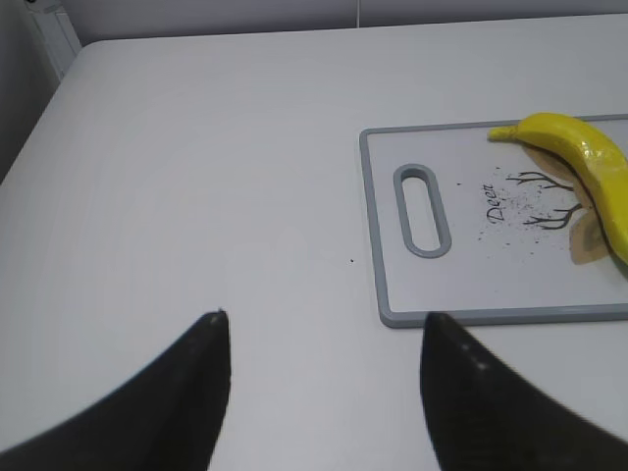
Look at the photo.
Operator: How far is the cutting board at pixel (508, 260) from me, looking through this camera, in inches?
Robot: 15.4 inches, roughly.
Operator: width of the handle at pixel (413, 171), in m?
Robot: 0.041 metres, roughly.
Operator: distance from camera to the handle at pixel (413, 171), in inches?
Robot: Its depth is about 18.2 inches.
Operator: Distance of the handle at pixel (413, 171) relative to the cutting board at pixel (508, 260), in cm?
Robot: My estimate is 12.4 centimetres.
